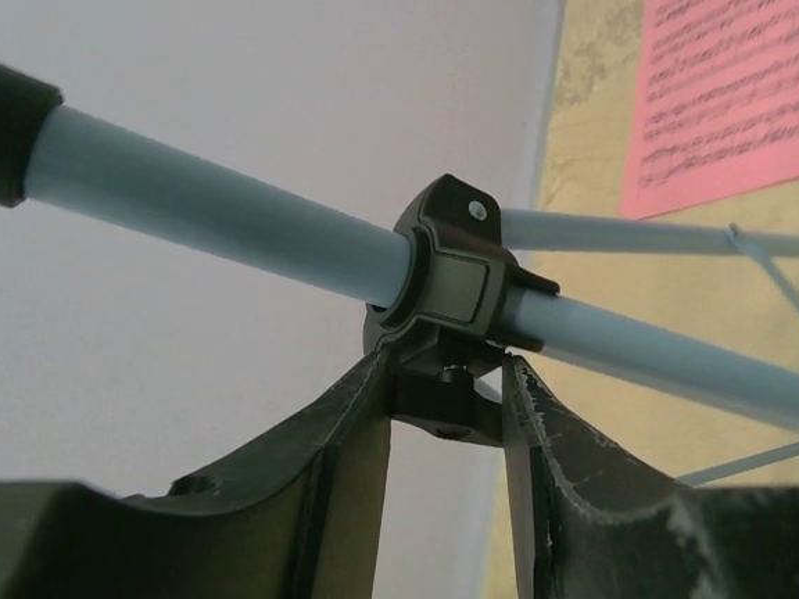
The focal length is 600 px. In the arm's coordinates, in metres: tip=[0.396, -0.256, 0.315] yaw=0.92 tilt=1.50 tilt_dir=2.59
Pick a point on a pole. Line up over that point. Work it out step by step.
Pole: at (228, 218)
Going straight down, the gripper lands at: (446, 369)
Offset right in the image ≈ 0.008 m, after correcting for the viewing angle (in raw pixels, the point is left of the landing spot)
Offset up in the image ≈ 0.015 m
Image right, in the arm's axes = (cos(yaw), sin(yaw)) = (cos(0.92), sin(0.92)) = (0.606, 0.796)
Image up, in the arm's axes = (-sin(yaw), cos(yaw)) = (-0.796, 0.606)
Move = offset right × image right + offset up × image up = 0.008 × (0.606, 0.796) + 0.015 × (-0.796, 0.606) = (-0.007, 0.015) m
New position = tip + move = (0.396, -0.256) + (-0.007, 0.015) = (0.389, -0.241) m
Length of the move = √((-0.007)² + 0.015²) = 0.017 m
Lined up before moving (within 0.02 m)? 0.017 < 0.02, so yes
